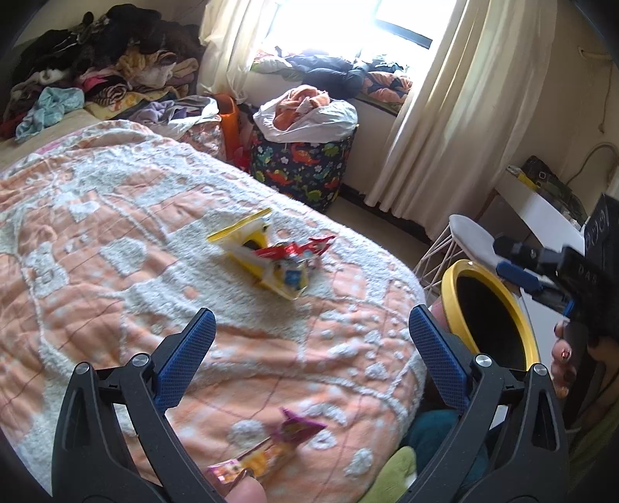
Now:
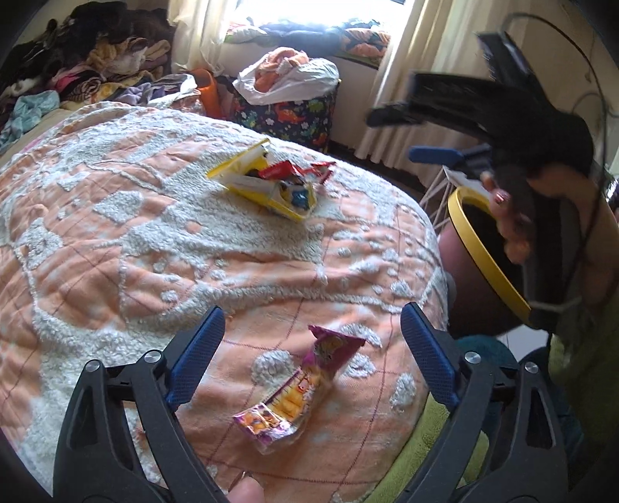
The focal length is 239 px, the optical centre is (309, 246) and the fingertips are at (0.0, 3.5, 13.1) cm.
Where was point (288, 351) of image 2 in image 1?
[261, 421]
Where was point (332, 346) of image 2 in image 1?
[296, 427]
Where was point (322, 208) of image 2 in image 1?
[314, 285]
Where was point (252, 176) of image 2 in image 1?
[250, 248]
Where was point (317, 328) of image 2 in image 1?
[286, 412]
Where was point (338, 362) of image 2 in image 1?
[300, 440]
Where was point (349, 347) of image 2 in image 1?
[311, 430]
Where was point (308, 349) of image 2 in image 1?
[279, 423]
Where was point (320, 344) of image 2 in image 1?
[286, 425]
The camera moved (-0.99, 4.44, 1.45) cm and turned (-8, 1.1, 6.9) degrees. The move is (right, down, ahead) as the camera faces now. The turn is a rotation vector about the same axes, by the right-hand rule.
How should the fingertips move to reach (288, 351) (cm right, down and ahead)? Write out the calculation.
Match in image 1: (261, 421)
Lens distortion: too large to triangulate
Depth by eye: about 13.5 cm
Right of the camera: about -1.3 cm
Down from the camera: about 6.4 cm
From the fingertips = (right, down, depth) - fingertips = (-1.3, 6.4, 13.5) - (0.0, 3.5, 13.1) = (-1.3, 2.9, 0.4) cm
Would closing now pinch that exact spot? no
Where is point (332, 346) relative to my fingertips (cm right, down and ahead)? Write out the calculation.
Match in image 1: (296, 427)
Lens distortion: too large to triangulate
Depth by eye: about 11.7 cm
Right of the camera: about 1.2 cm
Down from the camera: about 5.2 cm
From the fingertips = (right, down, depth) - fingertips = (1.2, 5.2, 11.7) - (0.0, 3.5, 13.1) = (1.2, 1.7, -1.4) cm
Would closing now pinch that exact spot? maybe
